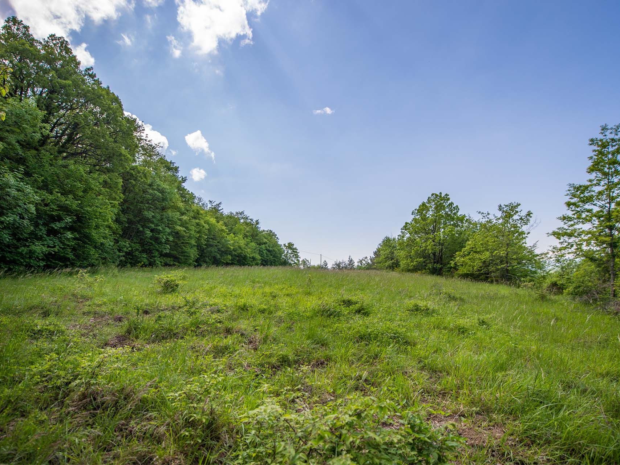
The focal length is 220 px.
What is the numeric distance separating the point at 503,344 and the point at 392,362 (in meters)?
2.17

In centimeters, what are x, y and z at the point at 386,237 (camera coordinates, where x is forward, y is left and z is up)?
(4101, -1442, -102)

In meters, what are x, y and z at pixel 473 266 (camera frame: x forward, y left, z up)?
(18.36, -13.85, -2.94)

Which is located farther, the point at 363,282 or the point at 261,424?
the point at 363,282

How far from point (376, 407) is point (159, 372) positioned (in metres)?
2.56

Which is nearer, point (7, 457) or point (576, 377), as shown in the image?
point (7, 457)

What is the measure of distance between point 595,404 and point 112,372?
5.13m

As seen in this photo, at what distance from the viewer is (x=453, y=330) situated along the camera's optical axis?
14.6ft

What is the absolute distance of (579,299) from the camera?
7.32 m

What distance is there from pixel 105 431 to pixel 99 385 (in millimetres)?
556

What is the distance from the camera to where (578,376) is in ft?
9.16

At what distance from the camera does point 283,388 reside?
252 centimetres

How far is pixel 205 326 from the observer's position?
423 cm

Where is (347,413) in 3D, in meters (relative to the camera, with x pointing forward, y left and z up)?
(1.53, -0.27, -1.25)

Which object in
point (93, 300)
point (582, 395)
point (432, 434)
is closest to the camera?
point (432, 434)

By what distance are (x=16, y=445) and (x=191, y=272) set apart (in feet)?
37.0

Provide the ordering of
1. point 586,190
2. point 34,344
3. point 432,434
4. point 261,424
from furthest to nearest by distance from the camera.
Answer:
point 586,190
point 34,344
point 261,424
point 432,434

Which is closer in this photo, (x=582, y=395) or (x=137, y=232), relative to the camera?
(x=582, y=395)

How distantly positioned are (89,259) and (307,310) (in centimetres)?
1390

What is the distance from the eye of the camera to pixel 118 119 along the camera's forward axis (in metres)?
15.2

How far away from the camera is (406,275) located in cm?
1469

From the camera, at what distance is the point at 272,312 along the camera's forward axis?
5.28 m

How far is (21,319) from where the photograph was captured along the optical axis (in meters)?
3.82
